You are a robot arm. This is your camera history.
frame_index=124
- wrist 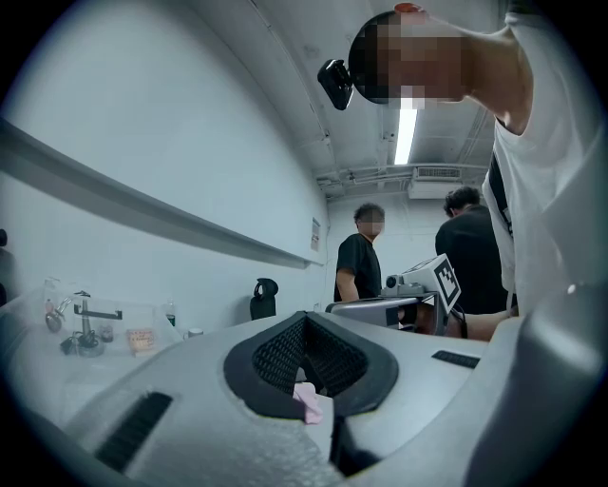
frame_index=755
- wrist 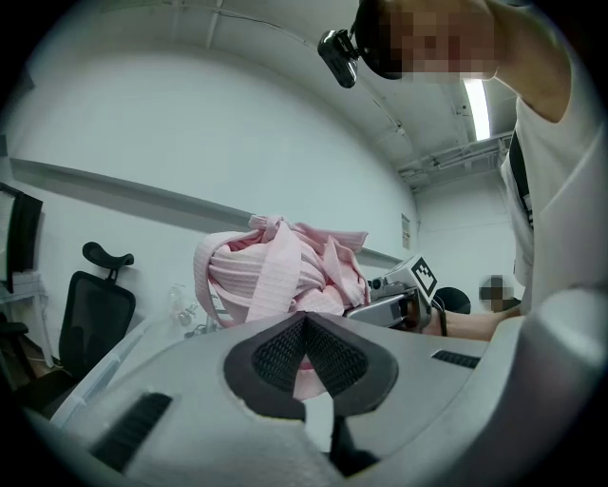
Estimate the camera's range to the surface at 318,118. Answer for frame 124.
1.36m
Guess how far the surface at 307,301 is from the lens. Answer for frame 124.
2.40m
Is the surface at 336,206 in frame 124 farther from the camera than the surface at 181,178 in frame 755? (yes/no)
yes
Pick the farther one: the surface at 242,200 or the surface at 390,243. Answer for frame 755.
the surface at 390,243
